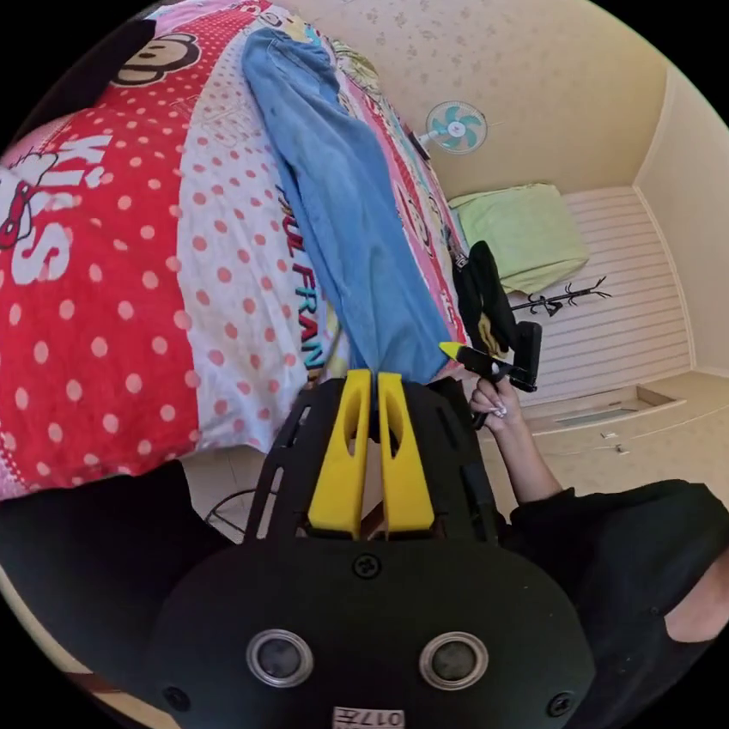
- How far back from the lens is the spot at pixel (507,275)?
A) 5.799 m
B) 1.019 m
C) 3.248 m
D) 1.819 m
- D) 1.819 m
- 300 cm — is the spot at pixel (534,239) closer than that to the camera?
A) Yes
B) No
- A) Yes
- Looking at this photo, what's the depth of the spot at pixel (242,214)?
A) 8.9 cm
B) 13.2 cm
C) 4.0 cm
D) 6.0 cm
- B) 13.2 cm
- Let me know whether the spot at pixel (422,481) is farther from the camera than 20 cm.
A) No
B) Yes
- A) No
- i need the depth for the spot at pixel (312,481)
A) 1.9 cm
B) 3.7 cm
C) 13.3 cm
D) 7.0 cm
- D) 7.0 cm
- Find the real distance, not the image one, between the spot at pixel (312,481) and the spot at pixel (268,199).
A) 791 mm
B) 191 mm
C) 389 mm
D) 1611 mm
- B) 191 mm
